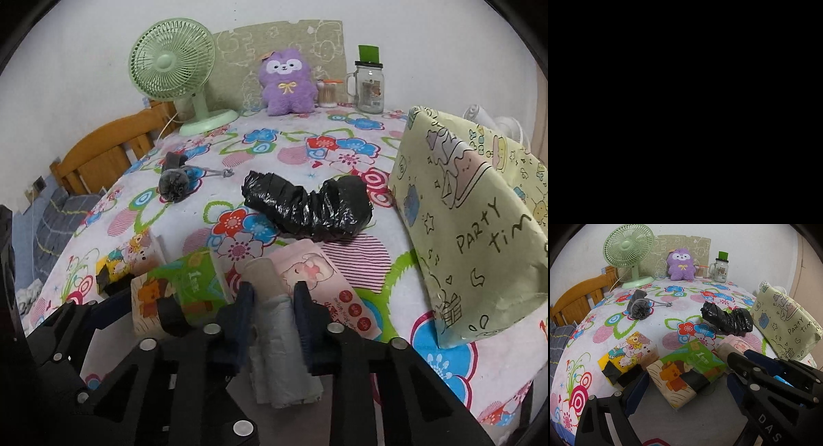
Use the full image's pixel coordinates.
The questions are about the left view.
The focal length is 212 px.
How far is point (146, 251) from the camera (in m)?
0.155
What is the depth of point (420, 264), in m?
0.128
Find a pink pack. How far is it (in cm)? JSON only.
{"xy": [322, 278], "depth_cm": 13.5}
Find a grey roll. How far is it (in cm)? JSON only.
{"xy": [277, 329], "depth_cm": 10.5}
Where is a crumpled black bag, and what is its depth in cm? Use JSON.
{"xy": [308, 206], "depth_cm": 15.9}
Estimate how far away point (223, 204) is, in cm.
22.8
